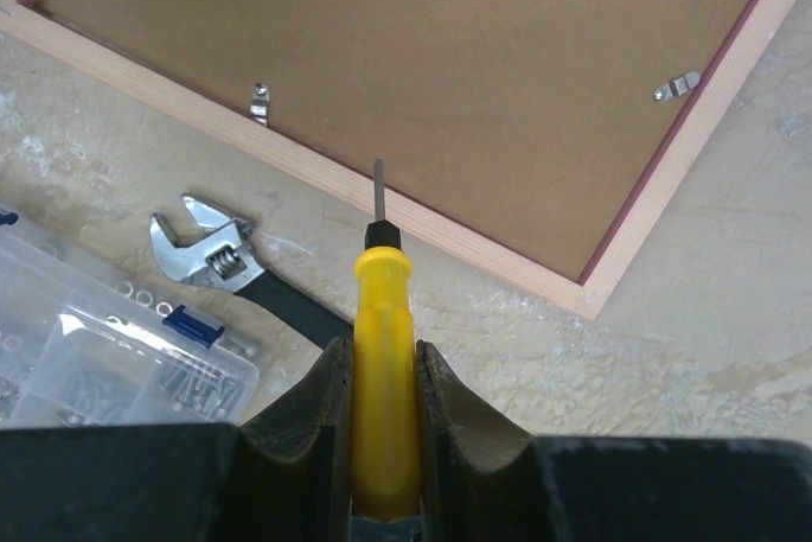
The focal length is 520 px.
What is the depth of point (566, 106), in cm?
26.0
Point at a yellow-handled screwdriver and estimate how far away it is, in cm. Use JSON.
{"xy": [387, 441], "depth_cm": 11.2}
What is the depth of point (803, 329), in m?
0.297
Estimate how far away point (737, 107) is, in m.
0.265
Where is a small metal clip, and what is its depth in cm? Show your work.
Pixel: (683, 84)
Edge pixels: (654, 98), (699, 77)
Apparent size = √((699 - 654)² + (98 - 77)²) = 50 px
Actual size ≈ 2.5 cm
Depth = focal length × actual size / apparent size = 520 × 2.5 / 50 = 26.0 cm
